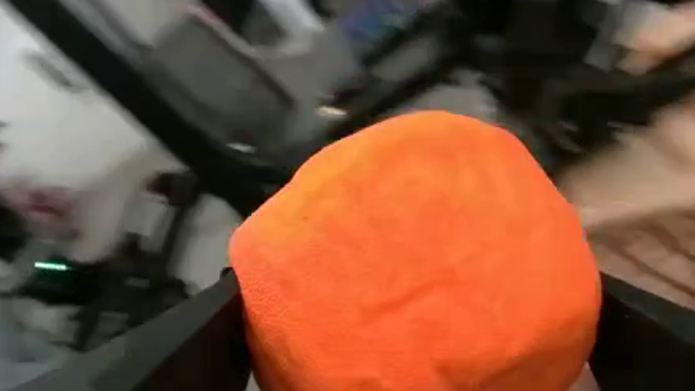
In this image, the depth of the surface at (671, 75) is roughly 56.9 centimeters.
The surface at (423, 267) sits 8.2 centimeters from the camera.
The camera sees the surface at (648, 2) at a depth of 39.6 centimeters.
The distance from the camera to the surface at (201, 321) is 7.8 centimeters.
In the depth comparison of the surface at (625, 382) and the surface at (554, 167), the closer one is the surface at (625, 382).
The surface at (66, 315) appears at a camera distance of 66.4 centimeters.
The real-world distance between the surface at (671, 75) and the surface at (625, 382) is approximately 60.6 centimeters.
